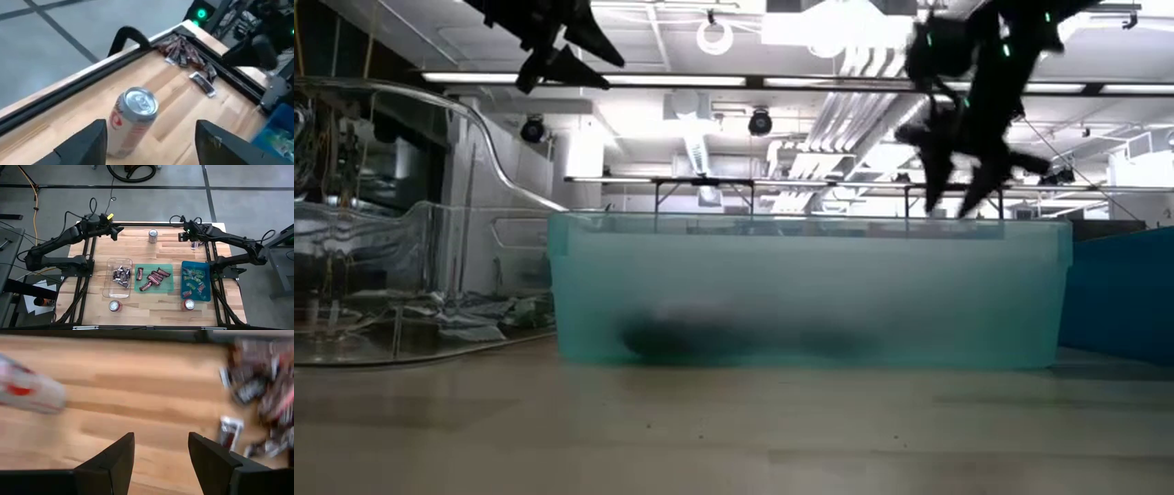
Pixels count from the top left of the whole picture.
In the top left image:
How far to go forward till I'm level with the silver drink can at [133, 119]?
Around 0.226 m forward.
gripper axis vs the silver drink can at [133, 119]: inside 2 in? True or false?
False.
